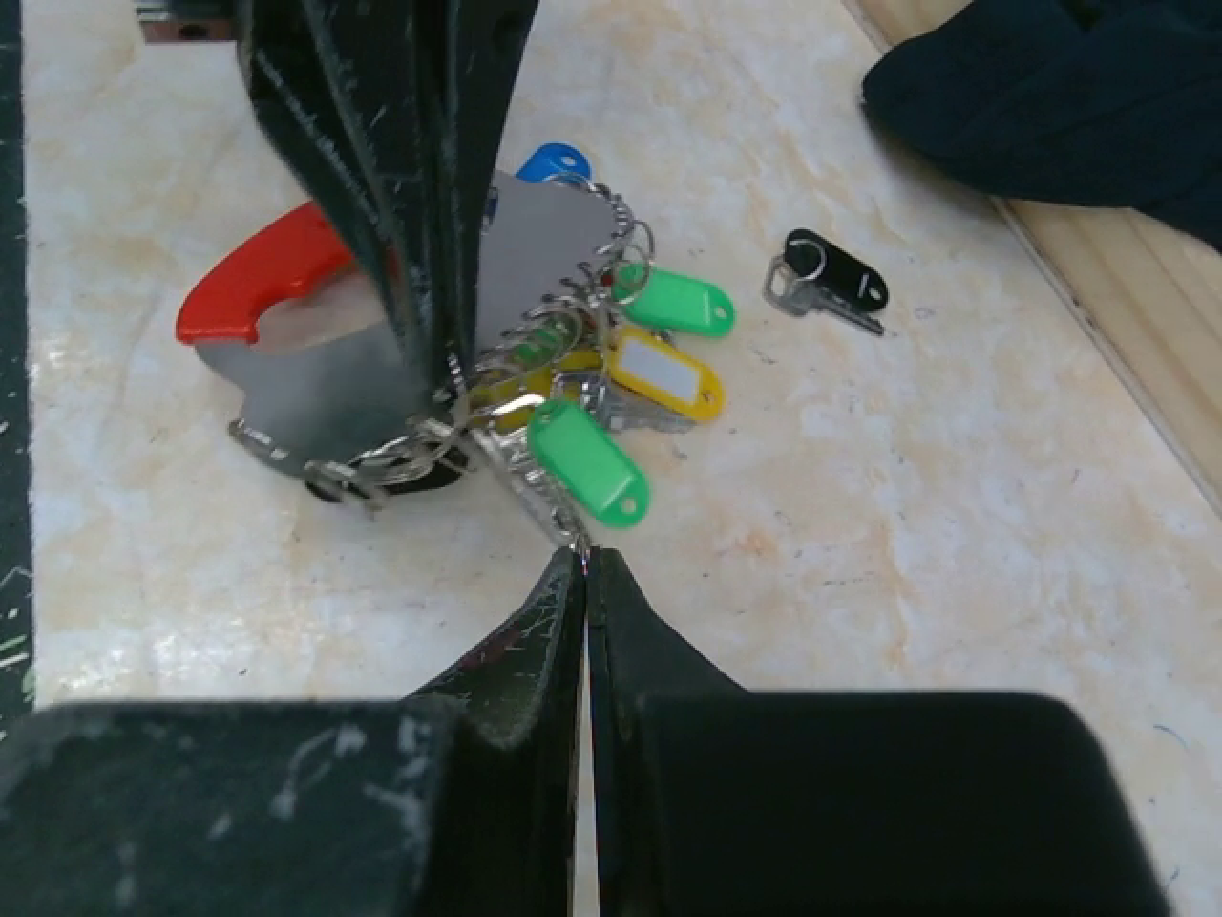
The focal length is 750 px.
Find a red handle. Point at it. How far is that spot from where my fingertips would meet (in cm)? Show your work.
Where the fingertips would meet: at (592, 566), depth ≈ 14.9 cm
Red handle: at (294, 256), depth ≈ 20.7 cm
Ahead = object depth − fingertip depth = 20.7 − 14.9 = 5.8 cm
Right of the fingertips ≈ -8.4 cm
Down from the fingertips ≈ -7.8 cm
Total distance = √(ahead² + right² + down²) = √(5.8² + (-8.4)² + (-7.8)²) = 12.8 cm
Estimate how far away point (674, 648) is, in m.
0.094
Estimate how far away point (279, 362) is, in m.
0.186
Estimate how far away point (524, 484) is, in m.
0.230
